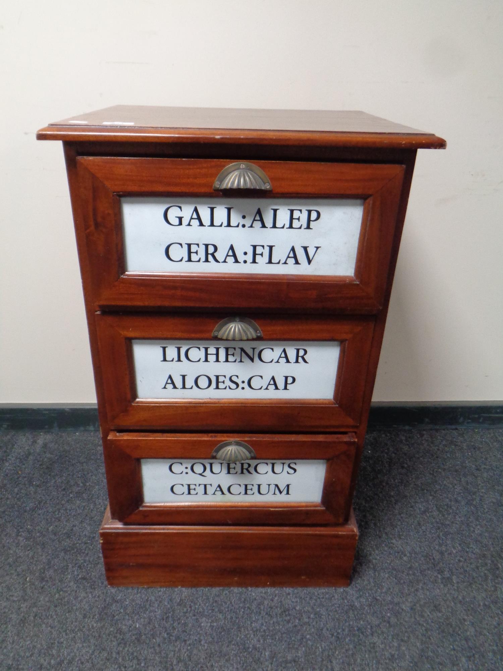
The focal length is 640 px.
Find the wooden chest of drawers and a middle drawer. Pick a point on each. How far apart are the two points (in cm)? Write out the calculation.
Wooden chest of drawers: pixel (235, 330), depth ~ 93.1 cm
Middle drawer: pixel (232, 373), depth ~ 100.1 cm
Offset across the image ~ 6.6 cm
Depth offset = 100.1 - 93.1 = 7.0 cm
Total distance = sqrt(offset across the image**2 + depth offset**2) = sqrt(6.6**2 + 7.0**2) = 9.6 cm
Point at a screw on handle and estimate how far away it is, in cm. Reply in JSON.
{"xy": [242, 177], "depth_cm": 83.9}
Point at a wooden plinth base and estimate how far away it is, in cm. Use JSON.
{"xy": [226, 556], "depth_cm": 114.8}
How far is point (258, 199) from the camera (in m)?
0.872
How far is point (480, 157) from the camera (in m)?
1.350
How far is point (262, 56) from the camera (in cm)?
123.8
